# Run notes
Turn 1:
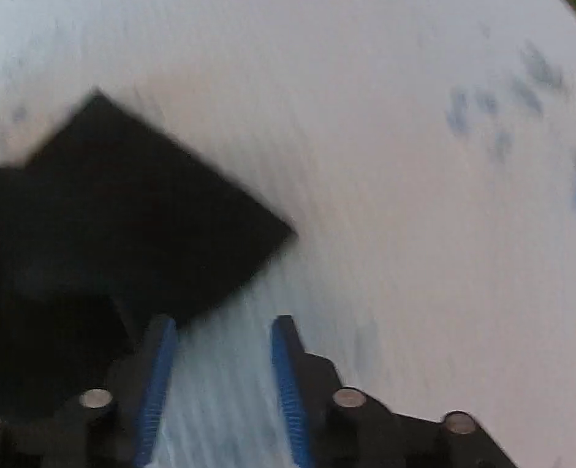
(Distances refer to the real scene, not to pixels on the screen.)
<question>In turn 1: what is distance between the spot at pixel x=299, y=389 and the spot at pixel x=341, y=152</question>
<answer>~15.2 cm</answer>
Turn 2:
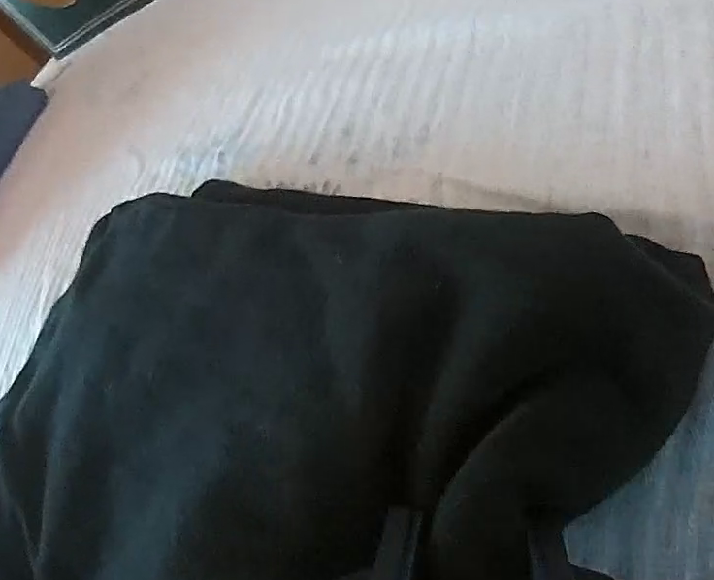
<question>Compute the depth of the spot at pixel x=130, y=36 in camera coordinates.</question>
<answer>~42.8 cm</answer>
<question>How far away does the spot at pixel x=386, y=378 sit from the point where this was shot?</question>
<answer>~13.5 cm</answer>
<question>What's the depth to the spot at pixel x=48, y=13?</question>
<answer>~47.1 cm</answer>
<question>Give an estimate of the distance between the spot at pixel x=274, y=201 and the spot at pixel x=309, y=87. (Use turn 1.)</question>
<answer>~8.3 cm</answer>
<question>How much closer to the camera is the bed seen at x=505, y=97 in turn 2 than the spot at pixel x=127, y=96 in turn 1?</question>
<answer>3.2 cm</answer>
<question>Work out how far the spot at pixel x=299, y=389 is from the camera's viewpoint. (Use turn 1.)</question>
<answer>~8.9 cm</answer>
